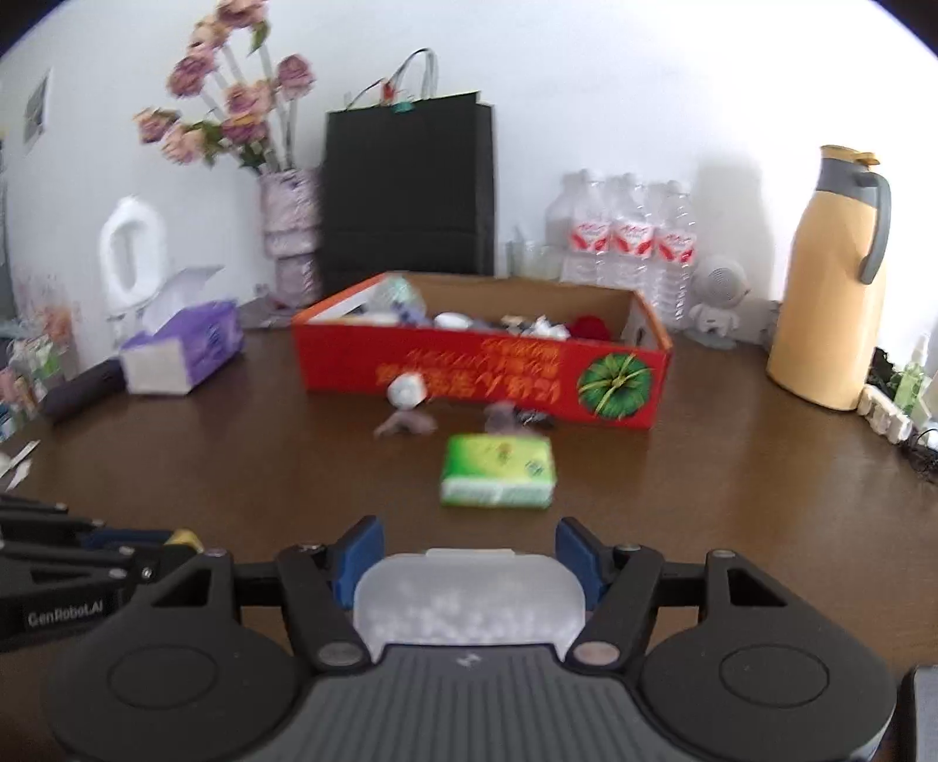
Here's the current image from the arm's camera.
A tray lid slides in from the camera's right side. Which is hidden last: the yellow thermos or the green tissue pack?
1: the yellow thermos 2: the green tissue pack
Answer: 2
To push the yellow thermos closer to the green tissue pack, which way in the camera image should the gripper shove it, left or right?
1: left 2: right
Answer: 1
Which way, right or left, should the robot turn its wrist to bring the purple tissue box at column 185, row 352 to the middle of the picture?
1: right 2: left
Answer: 2
